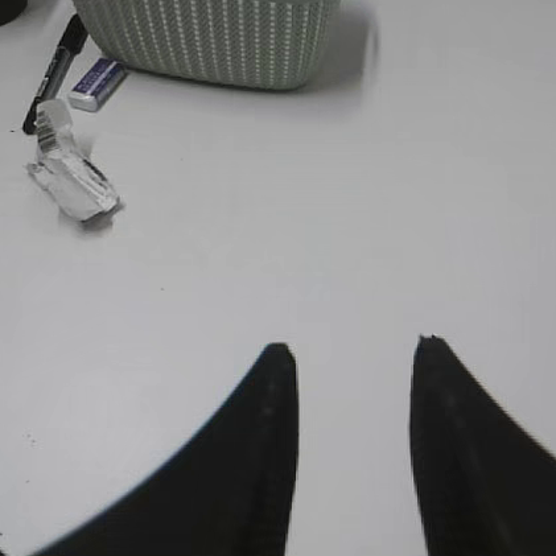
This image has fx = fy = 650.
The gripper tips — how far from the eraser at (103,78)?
44.5 centimetres
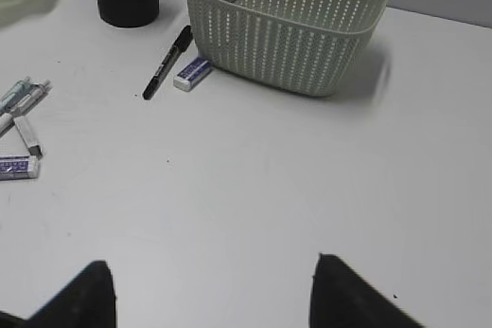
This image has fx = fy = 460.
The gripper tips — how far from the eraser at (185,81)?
41.9 centimetres
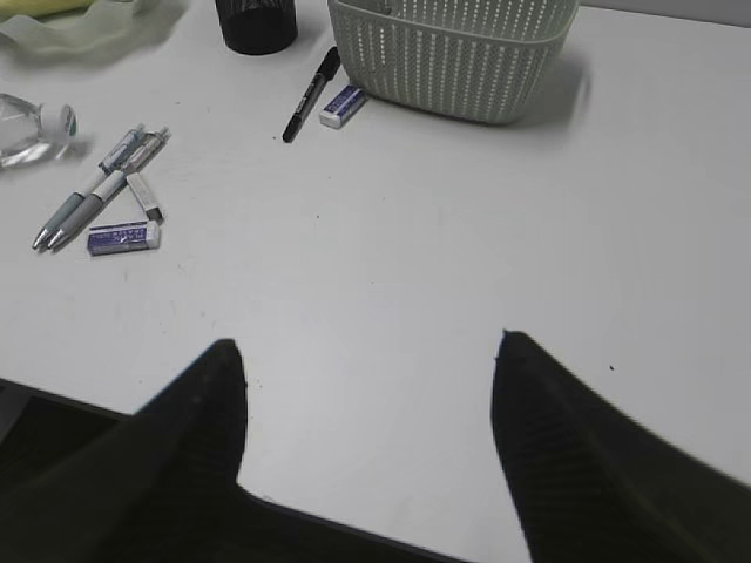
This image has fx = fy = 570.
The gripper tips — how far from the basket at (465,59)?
39.2 centimetres
